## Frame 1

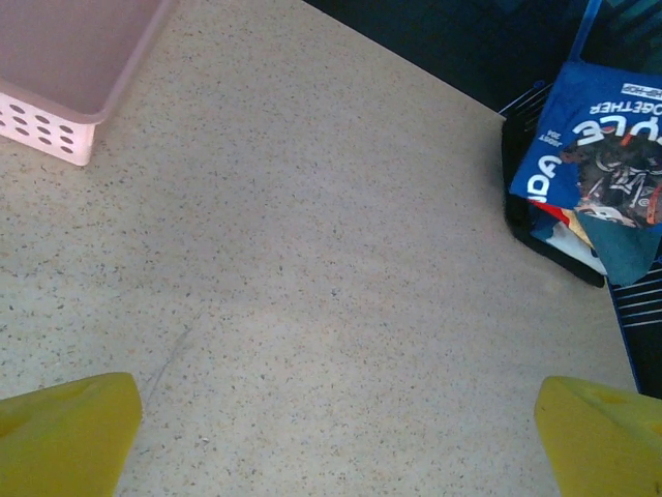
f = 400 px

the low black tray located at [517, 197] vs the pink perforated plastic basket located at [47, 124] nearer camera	The pink perforated plastic basket
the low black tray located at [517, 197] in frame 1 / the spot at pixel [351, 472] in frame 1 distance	50.5 cm
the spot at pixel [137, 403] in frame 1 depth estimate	9.5 cm
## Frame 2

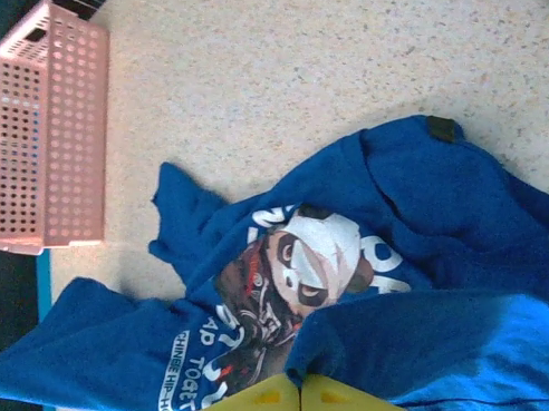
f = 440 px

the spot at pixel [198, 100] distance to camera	48.8 cm
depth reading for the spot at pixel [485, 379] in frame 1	50.7 cm
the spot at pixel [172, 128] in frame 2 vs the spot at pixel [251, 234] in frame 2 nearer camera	The spot at pixel [251, 234] in frame 2
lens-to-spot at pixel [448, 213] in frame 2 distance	26.5 cm
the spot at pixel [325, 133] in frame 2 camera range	35.9 cm
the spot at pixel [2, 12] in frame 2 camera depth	68.2 cm
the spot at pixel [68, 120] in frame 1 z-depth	25.6 cm
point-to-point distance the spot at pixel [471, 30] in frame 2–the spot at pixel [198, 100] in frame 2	29.5 cm
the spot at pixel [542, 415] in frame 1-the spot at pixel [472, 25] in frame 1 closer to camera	The spot at pixel [542, 415] in frame 1
